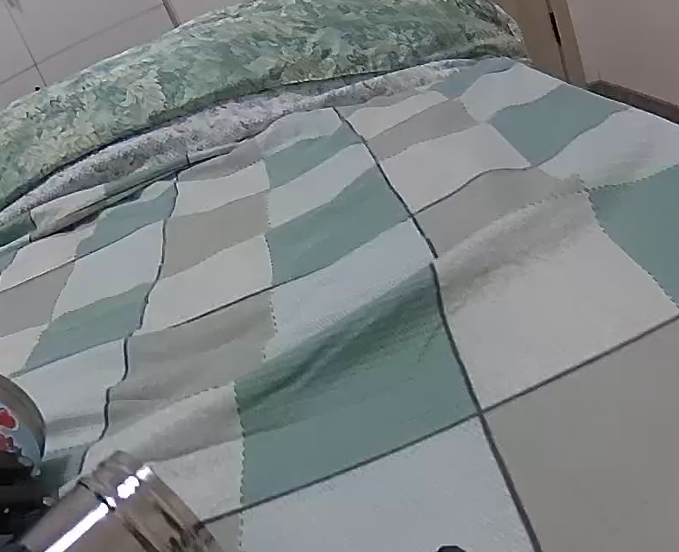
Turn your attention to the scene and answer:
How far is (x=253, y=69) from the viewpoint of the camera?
720 mm

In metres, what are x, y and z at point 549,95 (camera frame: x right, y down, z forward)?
(0.172, -0.150, 0.492)

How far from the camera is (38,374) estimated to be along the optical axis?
0.386 meters

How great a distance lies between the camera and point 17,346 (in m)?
0.437

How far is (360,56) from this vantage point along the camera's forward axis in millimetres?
732

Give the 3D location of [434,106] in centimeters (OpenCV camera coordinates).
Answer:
(8.8, -15.5, 57.3)

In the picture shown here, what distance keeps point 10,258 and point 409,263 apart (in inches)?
19.25

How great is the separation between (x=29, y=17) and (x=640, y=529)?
6.245ft

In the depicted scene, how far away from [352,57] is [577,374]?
1.934 ft

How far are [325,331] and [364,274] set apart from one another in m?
0.069

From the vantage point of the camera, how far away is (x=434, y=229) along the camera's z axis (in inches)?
14.09

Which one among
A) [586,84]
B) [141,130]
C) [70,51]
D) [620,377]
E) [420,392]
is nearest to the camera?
[620,377]

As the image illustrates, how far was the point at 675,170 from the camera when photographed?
320mm

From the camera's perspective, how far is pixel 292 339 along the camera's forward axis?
0.314 m

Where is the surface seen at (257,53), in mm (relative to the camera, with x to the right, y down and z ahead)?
(-88, -265, 731)

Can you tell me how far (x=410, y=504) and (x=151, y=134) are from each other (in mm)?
595

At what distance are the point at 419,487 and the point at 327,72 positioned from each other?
1.977ft

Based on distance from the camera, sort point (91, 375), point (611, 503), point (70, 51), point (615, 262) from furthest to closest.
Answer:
1. point (70, 51)
2. point (91, 375)
3. point (615, 262)
4. point (611, 503)

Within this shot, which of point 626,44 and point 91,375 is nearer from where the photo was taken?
point 91,375

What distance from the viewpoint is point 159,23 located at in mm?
1681

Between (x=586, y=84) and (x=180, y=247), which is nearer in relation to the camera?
(x=180, y=247)

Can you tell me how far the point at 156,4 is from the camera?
5.436 feet
